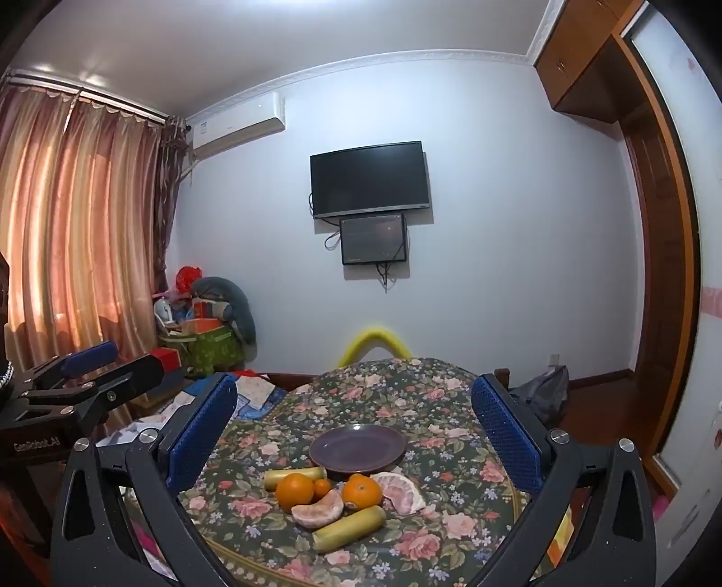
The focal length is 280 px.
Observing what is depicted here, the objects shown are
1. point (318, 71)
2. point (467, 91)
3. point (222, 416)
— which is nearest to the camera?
point (222, 416)

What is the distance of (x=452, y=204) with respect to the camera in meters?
1.573

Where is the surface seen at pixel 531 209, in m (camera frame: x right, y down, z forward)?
(1.141, -0.575, 1.452)

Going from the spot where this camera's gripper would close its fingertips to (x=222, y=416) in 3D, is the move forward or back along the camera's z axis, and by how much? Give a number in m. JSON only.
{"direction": "back", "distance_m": 0.033}

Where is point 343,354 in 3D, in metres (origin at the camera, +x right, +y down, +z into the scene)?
(-0.067, 0.368, 1.855)

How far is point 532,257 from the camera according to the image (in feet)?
4.903

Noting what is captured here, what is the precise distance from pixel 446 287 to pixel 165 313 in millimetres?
1998

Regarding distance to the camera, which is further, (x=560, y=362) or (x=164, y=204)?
(x=164, y=204)

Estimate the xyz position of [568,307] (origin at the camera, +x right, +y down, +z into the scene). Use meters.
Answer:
(1.455, 0.056, 1.471)

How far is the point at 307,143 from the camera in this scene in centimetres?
172.4

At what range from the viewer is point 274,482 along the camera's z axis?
393 millimetres

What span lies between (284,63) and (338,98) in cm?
53.9

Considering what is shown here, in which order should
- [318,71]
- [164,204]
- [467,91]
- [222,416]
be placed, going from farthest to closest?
[164,204]
[318,71]
[467,91]
[222,416]

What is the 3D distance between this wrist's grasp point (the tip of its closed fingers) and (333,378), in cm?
85.4

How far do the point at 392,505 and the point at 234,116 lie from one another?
2.398 meters

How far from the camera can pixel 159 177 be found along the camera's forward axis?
1737 millimetres

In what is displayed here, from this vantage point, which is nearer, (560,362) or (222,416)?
(222,416)

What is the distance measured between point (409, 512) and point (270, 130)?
7.355 ft

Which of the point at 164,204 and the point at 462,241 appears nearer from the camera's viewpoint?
the point at 462,241

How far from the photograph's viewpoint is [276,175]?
1.805 m

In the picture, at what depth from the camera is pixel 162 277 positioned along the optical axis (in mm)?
1909

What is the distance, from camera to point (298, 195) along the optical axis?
70.33 inches

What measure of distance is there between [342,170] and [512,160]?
3.676 ft

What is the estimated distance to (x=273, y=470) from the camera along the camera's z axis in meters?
0.454

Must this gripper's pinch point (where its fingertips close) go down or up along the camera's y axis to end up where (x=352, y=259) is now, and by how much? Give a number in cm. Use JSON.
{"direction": "up", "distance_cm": 27.8}

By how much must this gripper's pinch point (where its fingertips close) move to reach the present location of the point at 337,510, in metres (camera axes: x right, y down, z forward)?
(-0.025, 0.281, 0.204)

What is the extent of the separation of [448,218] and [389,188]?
0.405 metres
